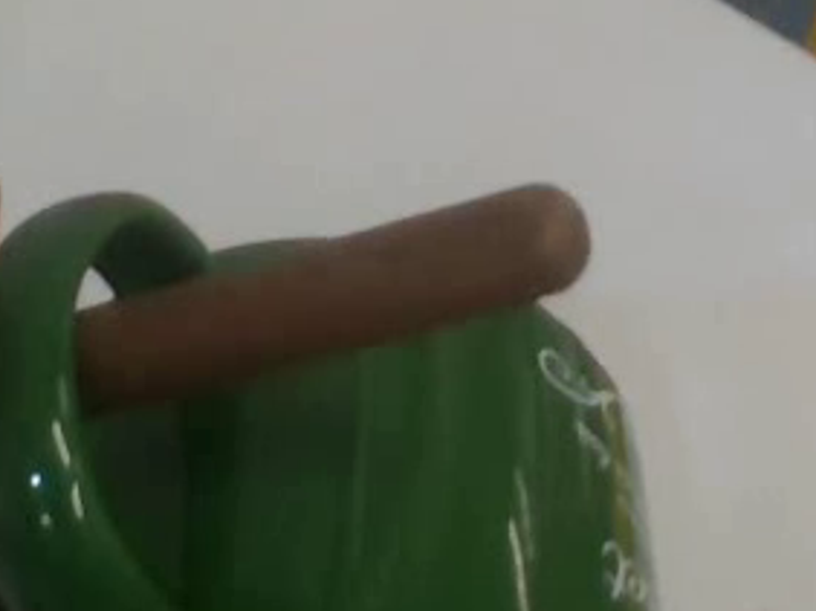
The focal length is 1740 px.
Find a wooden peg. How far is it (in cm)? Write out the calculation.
Position in the image: (334, 299)
Opposite edges: (80, 358), (585, 222)
Apparent size = √((585 - 80)² + (358 - 222)²) = 523 px
Actual size ≈ 4.5 cm
Depth = focal length × actual size / apparent size = 1740 × 4.5 / 523 = 15.0 cm
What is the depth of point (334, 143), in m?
0.579
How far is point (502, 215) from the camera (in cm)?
14.6
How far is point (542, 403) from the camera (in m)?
0.185
